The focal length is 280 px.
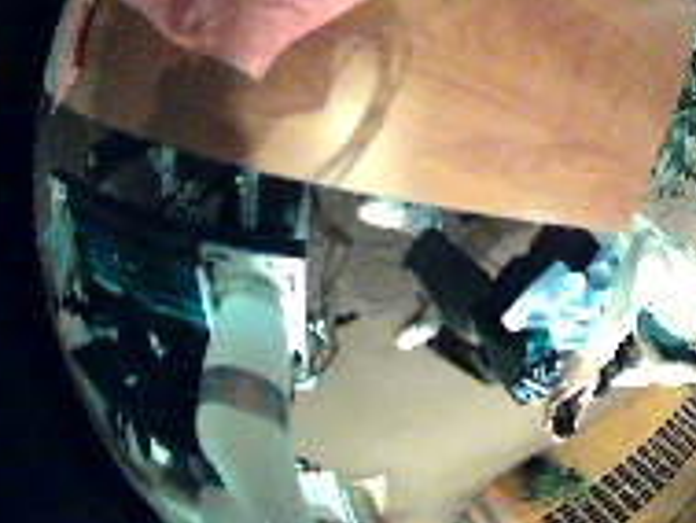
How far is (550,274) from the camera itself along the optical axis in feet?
1.40

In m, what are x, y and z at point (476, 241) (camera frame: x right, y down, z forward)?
(0.540, -0.073, 1.141)

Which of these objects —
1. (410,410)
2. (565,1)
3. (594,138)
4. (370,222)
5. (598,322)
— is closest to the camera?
(565,1)

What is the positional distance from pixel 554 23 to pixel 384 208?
859mm

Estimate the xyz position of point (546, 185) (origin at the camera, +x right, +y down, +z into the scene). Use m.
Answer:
(0.218, -0.081, 0.253)

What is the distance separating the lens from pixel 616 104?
18.3cm

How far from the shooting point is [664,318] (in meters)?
0.39

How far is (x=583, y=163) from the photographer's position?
23.3cm

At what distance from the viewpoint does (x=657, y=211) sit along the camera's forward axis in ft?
3.47

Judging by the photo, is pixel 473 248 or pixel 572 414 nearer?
pixel 572 414

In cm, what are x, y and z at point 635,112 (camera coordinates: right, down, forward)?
(34.8, -18.6, 18.2)

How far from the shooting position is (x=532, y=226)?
3.626 ft

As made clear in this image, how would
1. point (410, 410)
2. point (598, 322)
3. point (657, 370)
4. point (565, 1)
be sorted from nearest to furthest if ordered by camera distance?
point (565, 1), point (598, 322), point (657, 370), point (410, 410)

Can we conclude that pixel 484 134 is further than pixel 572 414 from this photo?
No

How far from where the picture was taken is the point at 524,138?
0.22 metres

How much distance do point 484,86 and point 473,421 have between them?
2.38m

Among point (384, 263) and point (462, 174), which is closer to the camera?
point (462, 174)

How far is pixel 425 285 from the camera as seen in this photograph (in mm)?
792

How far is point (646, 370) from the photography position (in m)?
0.48

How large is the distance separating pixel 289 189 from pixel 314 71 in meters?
0.54

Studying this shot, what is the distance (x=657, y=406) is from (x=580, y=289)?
4.65m

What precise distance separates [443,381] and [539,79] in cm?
175.2

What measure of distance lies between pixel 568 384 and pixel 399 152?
0.60 metres
